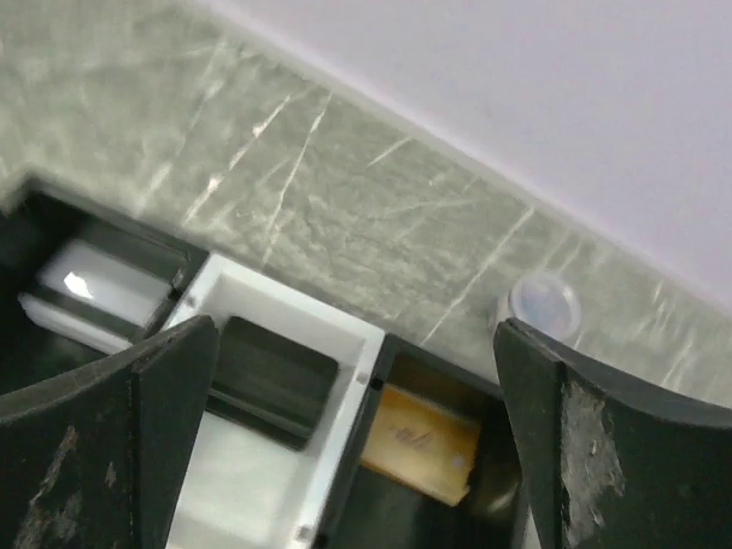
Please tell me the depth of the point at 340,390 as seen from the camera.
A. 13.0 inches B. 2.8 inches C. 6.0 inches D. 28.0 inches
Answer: A
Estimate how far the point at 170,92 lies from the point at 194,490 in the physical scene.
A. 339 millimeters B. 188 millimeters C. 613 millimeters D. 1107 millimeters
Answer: A
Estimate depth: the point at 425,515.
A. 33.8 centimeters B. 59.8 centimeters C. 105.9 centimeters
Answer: A
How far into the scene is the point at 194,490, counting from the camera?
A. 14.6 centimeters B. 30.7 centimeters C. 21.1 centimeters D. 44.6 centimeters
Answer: B
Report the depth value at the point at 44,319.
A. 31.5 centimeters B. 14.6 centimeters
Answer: A
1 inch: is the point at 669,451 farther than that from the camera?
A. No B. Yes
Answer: B
